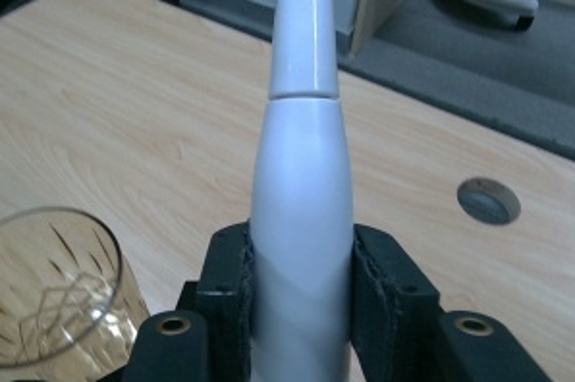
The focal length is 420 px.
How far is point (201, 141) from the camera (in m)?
0.366
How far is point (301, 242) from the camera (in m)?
0.087
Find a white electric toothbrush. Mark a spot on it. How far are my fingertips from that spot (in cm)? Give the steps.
Where the fingertips would meet: at (296, 255), depth ≈ 11.2 cm
White electric toothbrush: at (301, 180), depth ≈ 8.5 cm
Forward = object depth - fingertip depth = 8.5 - 11.2 = -2.7 cm
Right of the fingertips ≈ -0.1 cm
Down from the fingertips ≈ -1.7 cm
Straight-line distance = √(forward² + right² + down²) = √((-2.7)² + (-0.1)² + (-1.7)²) = 3.2 cm
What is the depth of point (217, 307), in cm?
7.4
